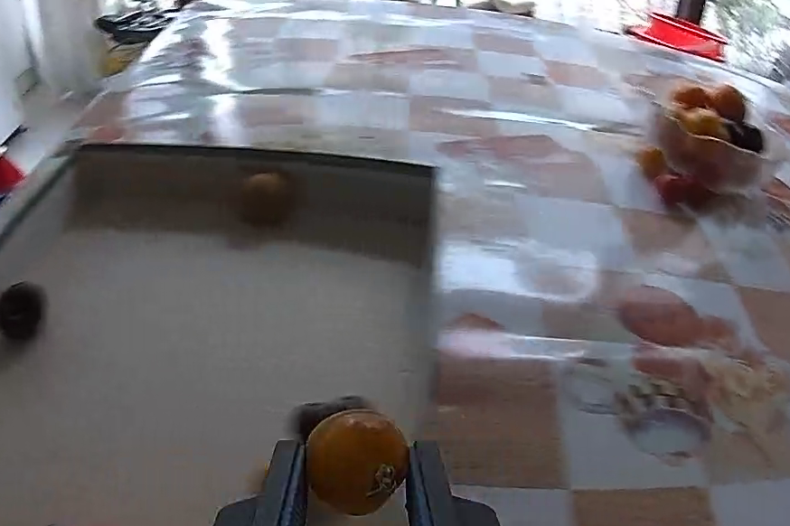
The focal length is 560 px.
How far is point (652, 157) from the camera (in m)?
0.34
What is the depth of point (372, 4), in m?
0.58
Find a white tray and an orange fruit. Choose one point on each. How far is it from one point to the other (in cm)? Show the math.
White tray: at (136, 348), depth: about 22.9 cm
Orange fruit: at (357, 461), depth: about 11.0 cm
Gap in the image plane: about 9.7 cm
Depth gap = 22.9 - 11.0 = 11.9 cm
Distance = sqrt(gap in the image plane^2 + depth gap^2) = sqrt(9.7^2 + 11.9^2) = 15.4 cm
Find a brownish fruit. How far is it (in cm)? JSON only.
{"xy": [264, 196], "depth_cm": 27.6}
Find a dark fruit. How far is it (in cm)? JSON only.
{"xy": [20, 309], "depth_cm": 21.9}
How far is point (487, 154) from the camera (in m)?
0.35
